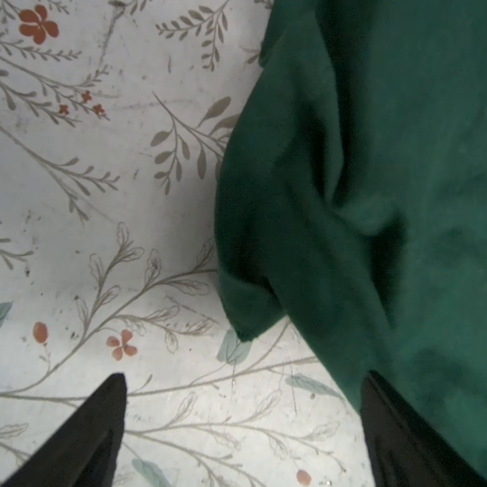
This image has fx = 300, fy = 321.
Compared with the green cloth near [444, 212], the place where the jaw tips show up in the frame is lower.
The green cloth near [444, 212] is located 0.107 m from the end effector's fingertips.
